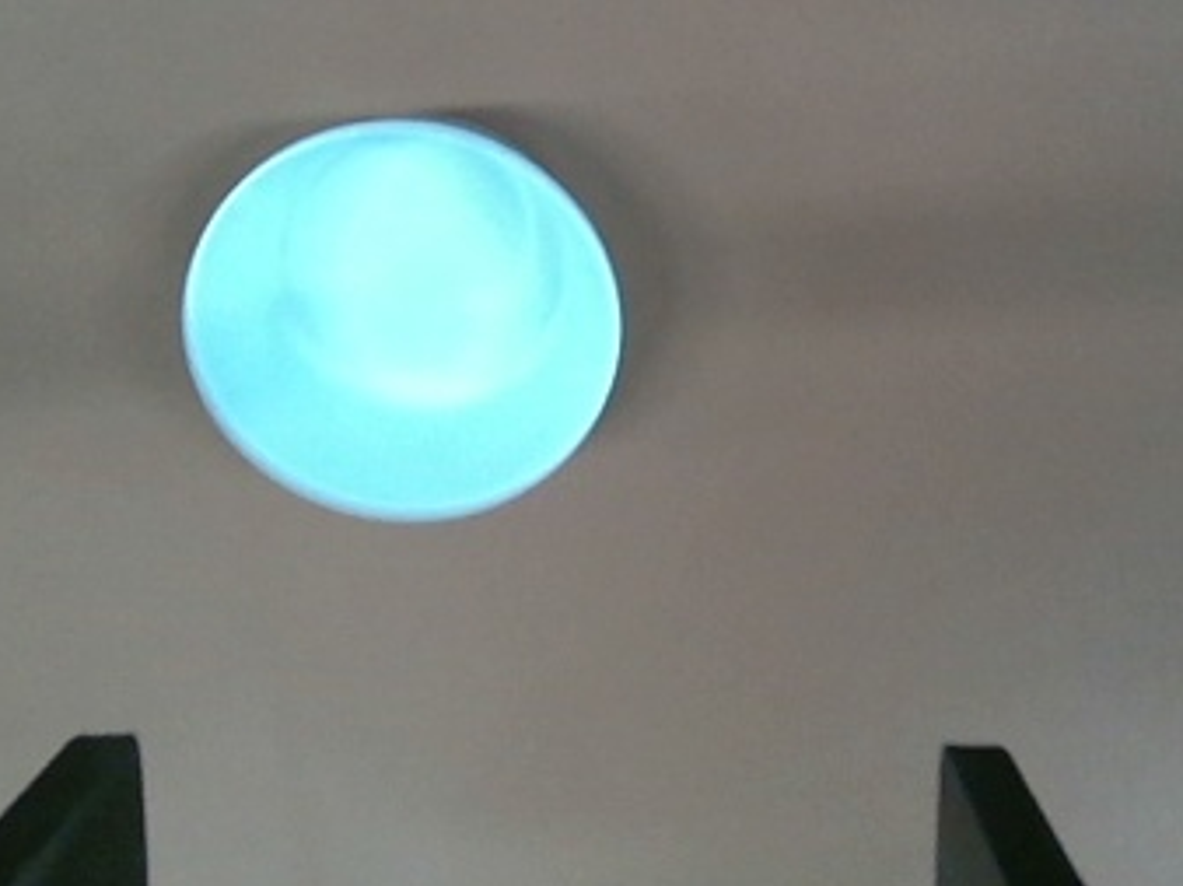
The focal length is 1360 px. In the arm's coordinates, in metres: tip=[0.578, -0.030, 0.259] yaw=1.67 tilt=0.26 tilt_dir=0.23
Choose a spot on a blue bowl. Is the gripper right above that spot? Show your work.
Blue bowl: at (404, 320)
Where the gripper would land: (563, 188)
Offset right in the image: about -0.051 m
Offset up in the image: about -0.050 m
Image right, in the arm's axes = (cos(yaw), sin(yaw)) = (cos(1.67), sin(1.67)) = (-0.099, 0.995)
Image up, in the arm's axes = (-sin(yaw), cos(yaw)) = (-0.995, -0.099)
Move = offset right * image right + offset up * image up = -0.051 * (-0.099, 0.995) + (-0.050) * (-0.995, -0.099) = (0.055, -0.046) m
New position = tip + move = (0.578, -0.030) + (0.055, -0.046) = (0.633, -0.076) m
Distance to move = sqrt(0.055^2 + (-0.046)^2) = 0.072 m
Lined up (within 0.02 m)? 0.072 >= 0.02, so no
